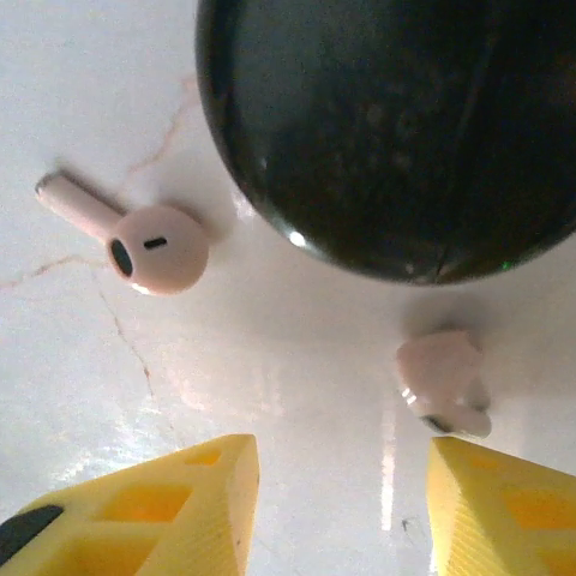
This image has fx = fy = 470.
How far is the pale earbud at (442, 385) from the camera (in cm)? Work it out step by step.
Actual size ≈ 1.8 cm
Opposite edges: (436, 334), (448, 432)
Size in pixels = sqrt((448 - 436)^2 + (432 - 334)^2) = 99 px
Distance = focal length * actual size / size in pixels = 470 * 1.8 / 99 = 8.5 cm
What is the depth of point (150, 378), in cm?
12.0
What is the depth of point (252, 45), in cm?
4.7
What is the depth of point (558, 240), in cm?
5.4
